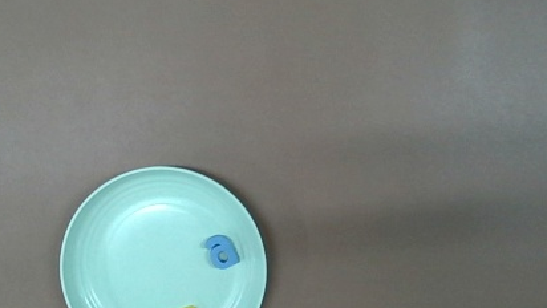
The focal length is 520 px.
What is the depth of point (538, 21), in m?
0.485
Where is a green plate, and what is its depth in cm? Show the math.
Location: (140, 263)
Opposite edges: (61, 268), (266, 268)
Span in pixels = 266 - 61 = 205 px
Real span ≈ 19.9 cm
Distance = focal length * real span / span in pixels = 520 * 19.9 / 205 = 50.5 cm
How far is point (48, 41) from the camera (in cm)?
51.6
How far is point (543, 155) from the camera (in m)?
0.491
